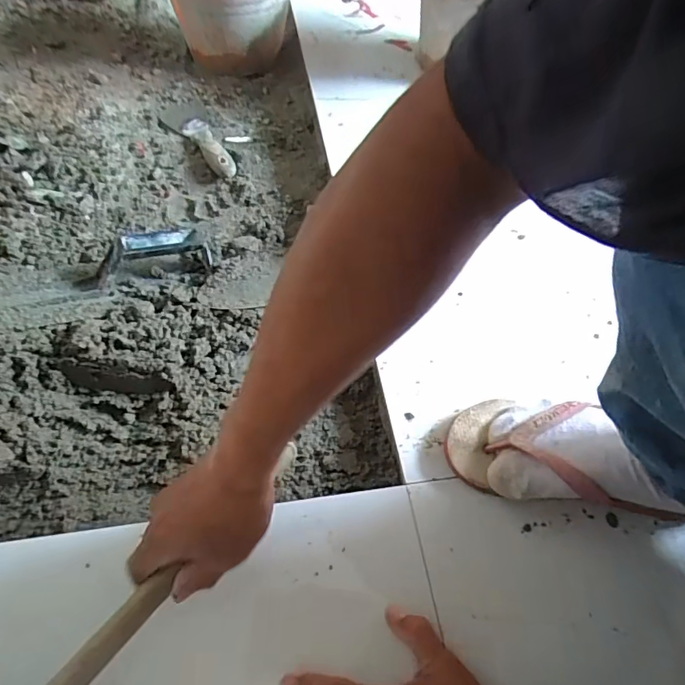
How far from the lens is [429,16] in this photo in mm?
769

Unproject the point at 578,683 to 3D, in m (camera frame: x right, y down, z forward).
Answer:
(0.181, 0.262, 0.376)

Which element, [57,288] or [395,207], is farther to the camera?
[57,288]

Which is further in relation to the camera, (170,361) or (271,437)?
(170,361)

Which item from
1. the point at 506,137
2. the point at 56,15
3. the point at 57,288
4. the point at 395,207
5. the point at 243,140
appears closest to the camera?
the point at 506,137

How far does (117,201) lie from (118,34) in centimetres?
45.2

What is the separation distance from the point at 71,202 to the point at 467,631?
0.68 meters

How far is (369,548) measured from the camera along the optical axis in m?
0.41

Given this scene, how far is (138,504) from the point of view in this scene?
1.462ft

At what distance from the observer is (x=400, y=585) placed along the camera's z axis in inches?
15.79

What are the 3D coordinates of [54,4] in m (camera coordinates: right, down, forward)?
(-0.553, -0.651, 0.942)

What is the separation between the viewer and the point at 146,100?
817mm

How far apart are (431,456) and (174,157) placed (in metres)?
0.58

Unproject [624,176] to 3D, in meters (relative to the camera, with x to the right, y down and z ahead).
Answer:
(0.088, -0.052, 0.153)

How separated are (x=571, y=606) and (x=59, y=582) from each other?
1.359ft

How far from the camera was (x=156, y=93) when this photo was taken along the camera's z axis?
83.2cm

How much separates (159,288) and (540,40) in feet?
1.58

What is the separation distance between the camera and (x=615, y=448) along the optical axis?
42.3cm

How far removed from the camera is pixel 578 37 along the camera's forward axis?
152 millimetres

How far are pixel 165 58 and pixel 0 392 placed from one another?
2.353ft

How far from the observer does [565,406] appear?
467 mm

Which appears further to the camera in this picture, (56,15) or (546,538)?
(56,15)

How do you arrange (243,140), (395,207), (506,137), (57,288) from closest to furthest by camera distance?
(506,137) → (395,207) → (57,288) → (243,140)
